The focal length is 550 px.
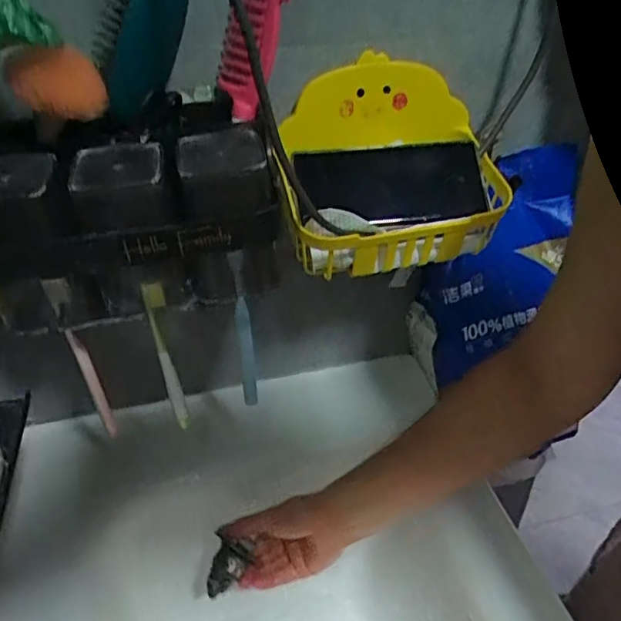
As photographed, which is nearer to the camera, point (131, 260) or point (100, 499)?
point (131, 260)

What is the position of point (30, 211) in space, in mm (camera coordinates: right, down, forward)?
(-179, -63, 350)

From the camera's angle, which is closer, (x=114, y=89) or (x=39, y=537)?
(x=114, y=89)

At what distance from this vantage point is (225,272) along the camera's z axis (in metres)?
0.418

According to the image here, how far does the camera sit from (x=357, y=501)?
19.10 inches

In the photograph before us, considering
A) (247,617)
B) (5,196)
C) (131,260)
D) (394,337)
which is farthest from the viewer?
(394,337)

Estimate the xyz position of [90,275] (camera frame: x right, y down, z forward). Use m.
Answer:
(-0.154, -0.024, 0.383)

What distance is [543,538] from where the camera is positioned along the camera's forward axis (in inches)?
53.13

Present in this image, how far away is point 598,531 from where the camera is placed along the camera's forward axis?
133.6cm

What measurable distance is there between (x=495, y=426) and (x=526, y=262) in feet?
0.726

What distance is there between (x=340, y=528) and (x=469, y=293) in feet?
0.896

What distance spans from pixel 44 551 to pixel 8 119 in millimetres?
377

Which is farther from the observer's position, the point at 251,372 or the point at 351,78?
the point at 251,372

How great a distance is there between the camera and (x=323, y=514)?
49.0cm

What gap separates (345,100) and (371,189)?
0.281 feet

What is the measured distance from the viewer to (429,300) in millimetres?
605

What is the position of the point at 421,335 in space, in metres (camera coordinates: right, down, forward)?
(0.125, 0.028, 0.621)

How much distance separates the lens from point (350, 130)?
0.511 metres

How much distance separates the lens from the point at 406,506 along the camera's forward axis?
474 millimetres

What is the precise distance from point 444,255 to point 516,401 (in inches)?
5.41

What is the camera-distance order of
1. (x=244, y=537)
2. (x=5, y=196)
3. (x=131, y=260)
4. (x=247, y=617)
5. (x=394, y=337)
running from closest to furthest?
(x=5, y=196) < (x=131, y=260) < (x=244, y=537) < (x=247, y=617) < (x=394, y=337)

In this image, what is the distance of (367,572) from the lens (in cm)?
59.0

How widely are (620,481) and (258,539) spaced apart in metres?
1.204
